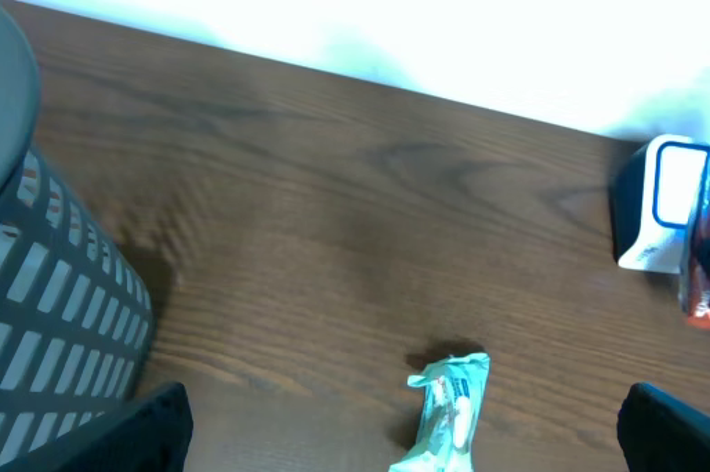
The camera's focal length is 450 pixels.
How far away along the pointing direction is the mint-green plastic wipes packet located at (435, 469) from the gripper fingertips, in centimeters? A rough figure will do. 17 cm
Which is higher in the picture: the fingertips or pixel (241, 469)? the fingertips
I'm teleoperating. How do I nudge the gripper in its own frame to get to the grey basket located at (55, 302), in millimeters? 176 mm to the left; 52 mm down; 119 mm forward
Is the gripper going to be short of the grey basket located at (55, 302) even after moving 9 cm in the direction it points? yes
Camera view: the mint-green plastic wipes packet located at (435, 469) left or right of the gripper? right
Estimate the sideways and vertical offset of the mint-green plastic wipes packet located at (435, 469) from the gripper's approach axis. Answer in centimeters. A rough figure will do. 3 cm to the right; 24 cm down
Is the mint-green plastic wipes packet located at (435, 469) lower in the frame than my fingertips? yes
